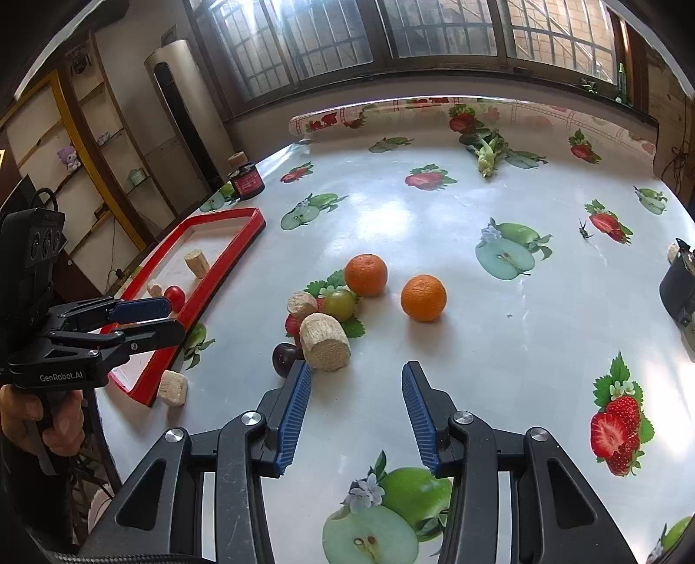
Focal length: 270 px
Q1. how far away is pixel <297, 386> from the plum at pixel <285, 358>
A1. Somewhere around 9 centimeters.

Q2. Which is nearer to us in this shot, pixel <297, 386> or the plum at pixel <285, 358>?
A2. pixel <297, 386>

Q3. Depth estimate for pixel <440, 209>, please.
A3. Depth: 29 centimeters.

Q4. What depth does the camera see pixel <256, 402> at?
A4. About 19 centimeters from the camera.

Q5. From the camera, how far is pixel <318, 465>?
A5. 15 centimeters.

Q6. Determine whether pixel <412, 224> or pixel <404, 510> is closer to the camera.
A6. Pixel <404, 510> is closer.

